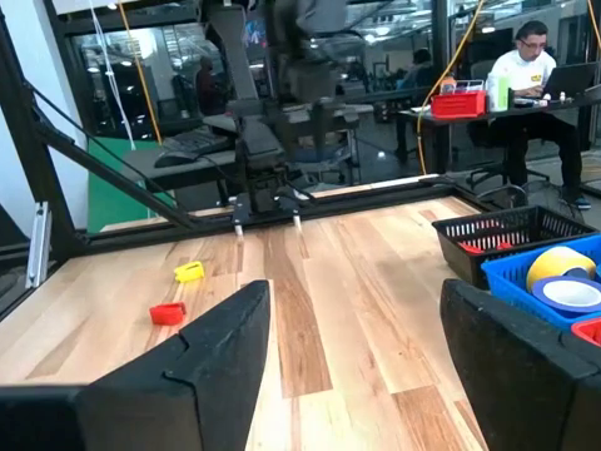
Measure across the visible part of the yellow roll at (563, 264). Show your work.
Real span ≈ 5.6 cm
Opposite edges: (528, 272), (589, 259)
Apparent span = √((589 - 528)² + (272 - 259)²) = 62 px
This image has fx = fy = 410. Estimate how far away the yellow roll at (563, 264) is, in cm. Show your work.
Distance = focal length × real span / apparent span = 410 × 5.6 / 62 = 37.0 cm
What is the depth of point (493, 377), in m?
0.080
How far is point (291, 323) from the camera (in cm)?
44.3
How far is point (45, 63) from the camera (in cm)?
275.7
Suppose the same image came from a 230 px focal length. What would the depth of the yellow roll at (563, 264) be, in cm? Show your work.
Distance = focal length × real span / apparent span = 230 × 5.6 / 62 = 20.8 cm
